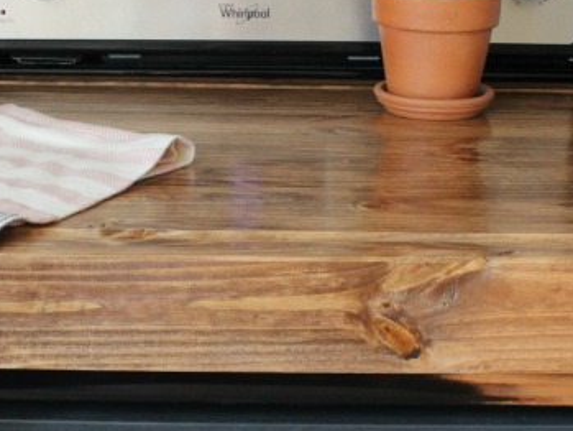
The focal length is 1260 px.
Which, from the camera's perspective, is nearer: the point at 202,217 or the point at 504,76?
the point at 202,217

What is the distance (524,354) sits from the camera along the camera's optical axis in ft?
2.52

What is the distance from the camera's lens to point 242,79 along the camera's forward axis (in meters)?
1.25

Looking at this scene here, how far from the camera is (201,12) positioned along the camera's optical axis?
4.03 ft

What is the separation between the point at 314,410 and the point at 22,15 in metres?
0.60

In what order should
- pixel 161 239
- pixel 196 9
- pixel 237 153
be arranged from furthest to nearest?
pixel 196 9, pixel 237 153, pixel 161 239

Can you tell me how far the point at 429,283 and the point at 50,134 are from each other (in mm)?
369

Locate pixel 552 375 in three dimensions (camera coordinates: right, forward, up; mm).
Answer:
(164, 795, -99)

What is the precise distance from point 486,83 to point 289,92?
0.21 metres

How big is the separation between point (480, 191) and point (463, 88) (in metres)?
0.23

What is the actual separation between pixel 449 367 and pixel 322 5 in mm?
549

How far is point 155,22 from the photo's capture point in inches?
48.4

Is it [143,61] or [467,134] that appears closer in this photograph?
[467,134]

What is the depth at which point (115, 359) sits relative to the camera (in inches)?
30.0

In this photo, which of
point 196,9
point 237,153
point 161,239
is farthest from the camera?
point 196,9

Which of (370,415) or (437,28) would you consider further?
(437,28)

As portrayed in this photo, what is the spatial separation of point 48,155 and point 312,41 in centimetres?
38

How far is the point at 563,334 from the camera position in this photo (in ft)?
2.53

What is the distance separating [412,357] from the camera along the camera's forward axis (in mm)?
767

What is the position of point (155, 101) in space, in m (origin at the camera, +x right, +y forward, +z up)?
(-0.12, 1.17, 0.11)

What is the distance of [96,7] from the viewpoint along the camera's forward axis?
1225 millimetres

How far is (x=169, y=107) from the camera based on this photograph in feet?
3.74

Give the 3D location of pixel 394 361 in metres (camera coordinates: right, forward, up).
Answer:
(0.06, 0.77, -0.09)
